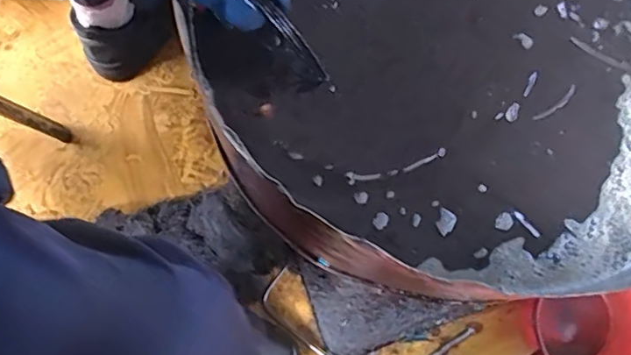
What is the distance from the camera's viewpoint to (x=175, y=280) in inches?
13.00

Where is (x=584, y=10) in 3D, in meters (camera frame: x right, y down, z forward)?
(0.253, -0.157, 0.523)

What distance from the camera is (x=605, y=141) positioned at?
1.641ft

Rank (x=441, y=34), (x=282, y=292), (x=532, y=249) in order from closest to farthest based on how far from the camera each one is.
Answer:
(x=532, y=249) → (x=441, y=34) → (x=282, y=292)

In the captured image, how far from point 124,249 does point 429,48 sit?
325 millimetres

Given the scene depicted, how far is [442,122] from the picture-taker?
19.58 inches

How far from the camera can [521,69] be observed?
20.02 inches

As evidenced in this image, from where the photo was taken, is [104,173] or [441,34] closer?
[441,34]

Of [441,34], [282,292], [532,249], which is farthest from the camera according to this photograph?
[282,292]

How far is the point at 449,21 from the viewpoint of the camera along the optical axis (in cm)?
52.5

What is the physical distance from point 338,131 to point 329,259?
13.8cm

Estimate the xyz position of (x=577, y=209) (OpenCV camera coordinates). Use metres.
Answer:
(0.230, 0.029, 0.483)

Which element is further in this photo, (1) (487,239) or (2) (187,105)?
(2) (187,105)

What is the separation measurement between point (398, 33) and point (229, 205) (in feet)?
1.024

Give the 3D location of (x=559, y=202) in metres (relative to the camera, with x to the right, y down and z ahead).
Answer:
(0.215, 0.022, 0.484)

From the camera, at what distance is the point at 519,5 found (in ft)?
1.701

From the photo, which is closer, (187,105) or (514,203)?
(514,203)

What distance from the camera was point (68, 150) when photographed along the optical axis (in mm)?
789

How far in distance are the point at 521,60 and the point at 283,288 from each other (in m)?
0.425

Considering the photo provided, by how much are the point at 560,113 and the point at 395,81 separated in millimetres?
153

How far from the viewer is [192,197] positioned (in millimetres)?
762

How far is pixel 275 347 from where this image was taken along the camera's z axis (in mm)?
712

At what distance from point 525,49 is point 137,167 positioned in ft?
1.748
